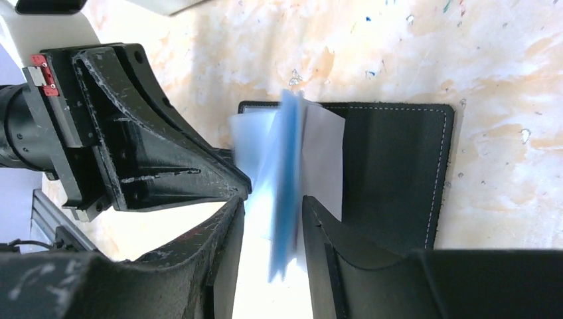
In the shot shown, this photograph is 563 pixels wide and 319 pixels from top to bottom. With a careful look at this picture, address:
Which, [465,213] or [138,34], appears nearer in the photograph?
[465,213]

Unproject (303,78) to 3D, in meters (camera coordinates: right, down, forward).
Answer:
(0.015, -0.060, 0.207)

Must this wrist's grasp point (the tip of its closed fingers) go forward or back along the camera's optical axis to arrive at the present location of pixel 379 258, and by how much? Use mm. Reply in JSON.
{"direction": "back", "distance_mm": 81}

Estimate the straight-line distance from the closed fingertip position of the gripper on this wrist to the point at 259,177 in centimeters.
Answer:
6.0

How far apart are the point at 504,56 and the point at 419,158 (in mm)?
61

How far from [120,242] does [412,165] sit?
38.8 cm

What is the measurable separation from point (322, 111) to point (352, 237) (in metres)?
0.097

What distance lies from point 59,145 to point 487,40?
230 millimetres

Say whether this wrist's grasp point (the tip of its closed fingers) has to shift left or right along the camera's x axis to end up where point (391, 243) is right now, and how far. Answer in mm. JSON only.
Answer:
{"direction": "right", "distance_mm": 67}

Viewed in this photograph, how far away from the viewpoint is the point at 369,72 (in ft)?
0.578

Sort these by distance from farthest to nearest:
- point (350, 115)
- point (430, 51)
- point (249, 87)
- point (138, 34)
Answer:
point (138, 34)
point (249, 87)
point (350, 115)
point (430, 51)

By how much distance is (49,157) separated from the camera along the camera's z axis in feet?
0.571

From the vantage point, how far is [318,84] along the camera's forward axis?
0.198 meters

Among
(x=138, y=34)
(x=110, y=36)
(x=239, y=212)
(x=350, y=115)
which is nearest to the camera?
(x=239, y=212)

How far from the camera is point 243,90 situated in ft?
0.798

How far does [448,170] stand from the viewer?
150mm

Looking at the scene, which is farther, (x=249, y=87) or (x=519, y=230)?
(x=249, y=87)

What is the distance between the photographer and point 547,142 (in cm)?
12.6

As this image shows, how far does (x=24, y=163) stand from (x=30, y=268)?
201 millimetres

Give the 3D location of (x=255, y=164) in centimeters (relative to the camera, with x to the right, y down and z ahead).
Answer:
(-2.0, 0.2, 21.4)

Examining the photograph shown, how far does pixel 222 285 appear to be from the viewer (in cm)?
8.9

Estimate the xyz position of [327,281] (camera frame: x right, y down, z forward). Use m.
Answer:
(0.012, 0.031, 0.074)

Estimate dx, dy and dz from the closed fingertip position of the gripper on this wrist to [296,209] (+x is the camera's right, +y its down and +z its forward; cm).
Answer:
(1.2, 0.6, 0.9)

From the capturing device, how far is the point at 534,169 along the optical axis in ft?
0.423

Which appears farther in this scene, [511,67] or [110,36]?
[110,36]

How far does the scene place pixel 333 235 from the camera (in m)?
0.090

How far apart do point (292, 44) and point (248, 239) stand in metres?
0.158
